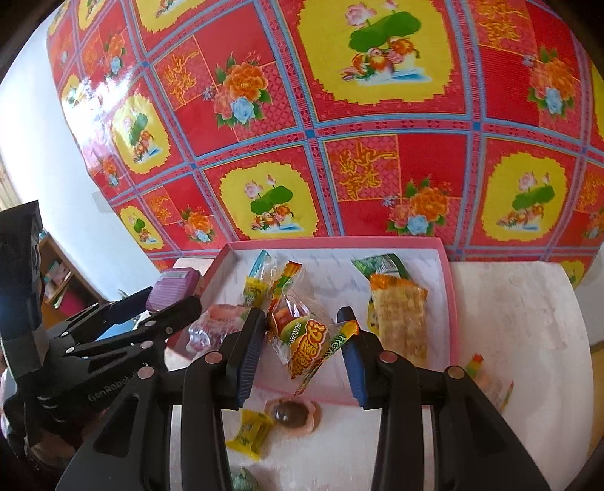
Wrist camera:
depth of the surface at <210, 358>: 3 inches
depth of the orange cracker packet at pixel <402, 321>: 6 inches
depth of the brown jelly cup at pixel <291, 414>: 6 inches
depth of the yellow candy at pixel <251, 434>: 6 inches
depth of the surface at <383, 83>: 5 inches
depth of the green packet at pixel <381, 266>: 8 inches
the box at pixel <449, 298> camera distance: 7 inches
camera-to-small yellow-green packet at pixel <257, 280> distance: 11 inches
